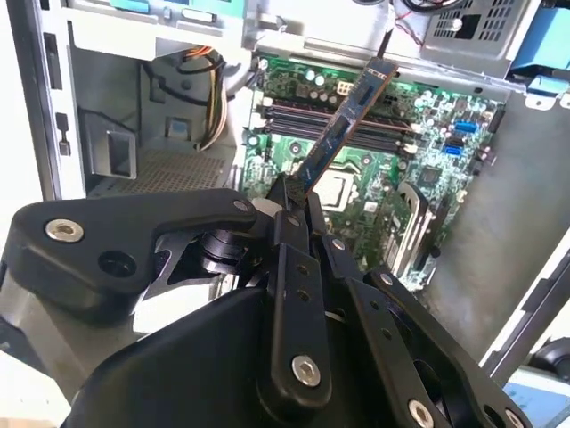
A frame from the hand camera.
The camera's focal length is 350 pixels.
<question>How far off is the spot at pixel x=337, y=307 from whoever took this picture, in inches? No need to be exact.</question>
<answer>4</answer>
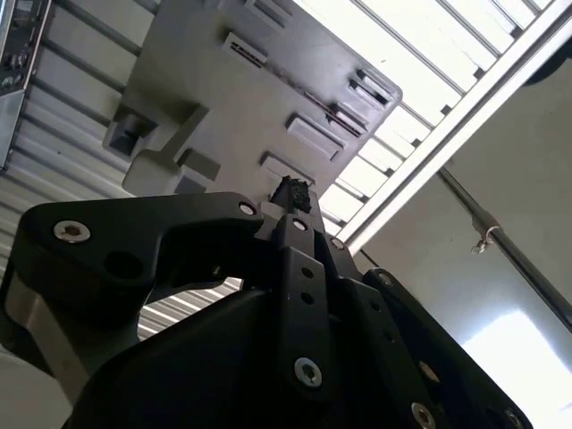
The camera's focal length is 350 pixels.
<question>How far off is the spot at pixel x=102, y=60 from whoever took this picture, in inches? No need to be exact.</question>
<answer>12</answer>
